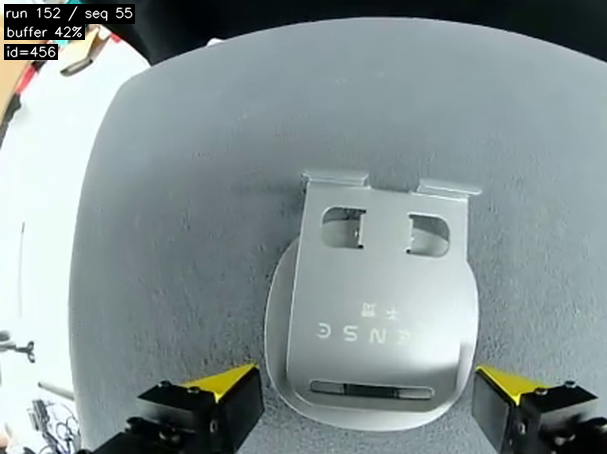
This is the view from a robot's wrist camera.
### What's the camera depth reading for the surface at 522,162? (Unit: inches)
5 in.

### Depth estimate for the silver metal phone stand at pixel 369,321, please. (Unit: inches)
4 in.

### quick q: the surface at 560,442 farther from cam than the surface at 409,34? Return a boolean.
False

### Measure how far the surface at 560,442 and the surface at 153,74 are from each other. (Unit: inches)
10 in.

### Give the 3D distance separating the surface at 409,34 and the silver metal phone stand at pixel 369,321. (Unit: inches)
6 in.

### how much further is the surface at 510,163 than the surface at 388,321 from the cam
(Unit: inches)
1 in.

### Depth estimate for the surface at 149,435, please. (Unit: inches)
2 in.

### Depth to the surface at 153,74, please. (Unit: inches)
7 in.

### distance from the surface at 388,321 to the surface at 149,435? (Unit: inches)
3 in.

